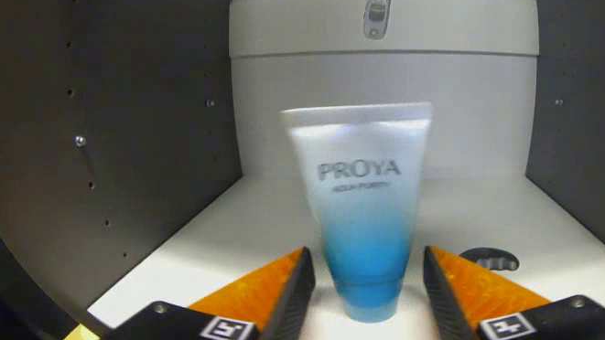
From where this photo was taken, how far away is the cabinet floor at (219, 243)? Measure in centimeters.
I'd say 24 centimeters.
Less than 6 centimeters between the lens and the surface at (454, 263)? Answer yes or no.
No.
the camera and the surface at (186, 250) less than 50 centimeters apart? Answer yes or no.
Yes.
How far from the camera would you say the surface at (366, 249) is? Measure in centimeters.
That's 11 centimeters.
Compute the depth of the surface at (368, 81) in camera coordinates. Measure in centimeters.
It's about 28 centimeters away.
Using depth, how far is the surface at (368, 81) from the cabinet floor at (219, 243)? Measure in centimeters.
Just about 22 centimeters.
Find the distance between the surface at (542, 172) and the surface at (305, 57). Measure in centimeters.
Around 29 centimeters.
